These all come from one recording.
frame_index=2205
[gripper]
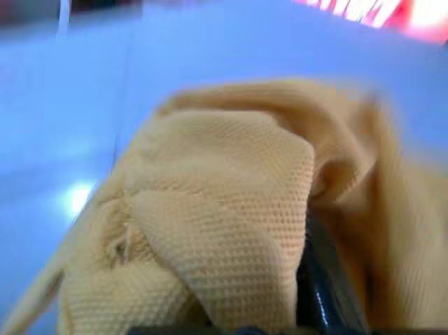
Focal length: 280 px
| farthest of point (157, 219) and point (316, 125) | point (316, 125) |
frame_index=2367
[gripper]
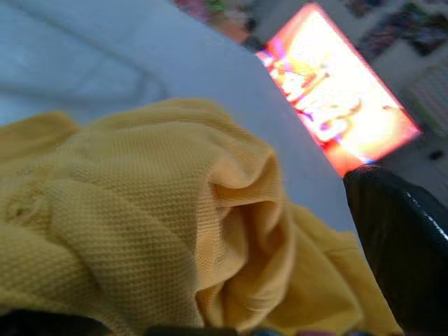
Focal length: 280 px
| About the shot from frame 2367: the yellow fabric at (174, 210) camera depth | 6 centimetres |
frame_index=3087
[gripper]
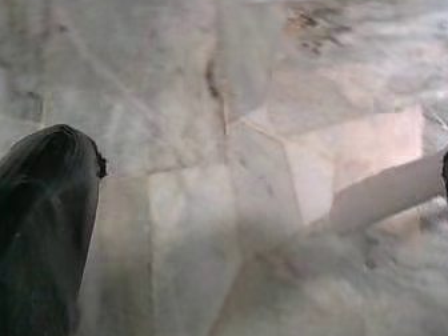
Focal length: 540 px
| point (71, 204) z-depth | 9 centimetres |
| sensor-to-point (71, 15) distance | 96 centimetres |
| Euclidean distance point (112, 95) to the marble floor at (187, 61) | 16 centimetres |
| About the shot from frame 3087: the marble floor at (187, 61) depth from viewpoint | 101 centimetres |
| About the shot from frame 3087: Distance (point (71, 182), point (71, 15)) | 95 centimetres |
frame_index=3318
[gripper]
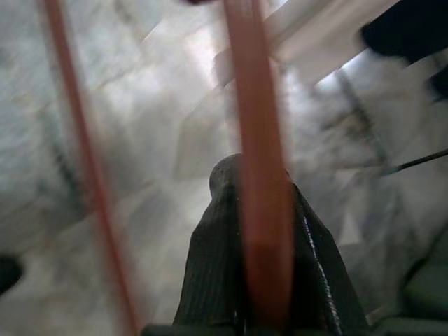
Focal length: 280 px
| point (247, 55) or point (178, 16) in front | point (247, 55) |
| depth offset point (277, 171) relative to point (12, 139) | -54 centimetres |
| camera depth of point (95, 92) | 70 centimetres |
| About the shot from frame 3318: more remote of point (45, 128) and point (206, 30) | point (206, 30) |
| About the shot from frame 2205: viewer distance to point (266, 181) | 6 centimetres |
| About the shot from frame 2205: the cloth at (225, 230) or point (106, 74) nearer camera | the cloth at (225, 230) |
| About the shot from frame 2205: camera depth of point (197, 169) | 7 centimetres |
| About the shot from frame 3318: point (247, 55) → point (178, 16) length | 90 centimetres |
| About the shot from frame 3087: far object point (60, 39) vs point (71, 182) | point (60, 39) |
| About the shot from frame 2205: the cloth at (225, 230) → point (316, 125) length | 5 centimetres |
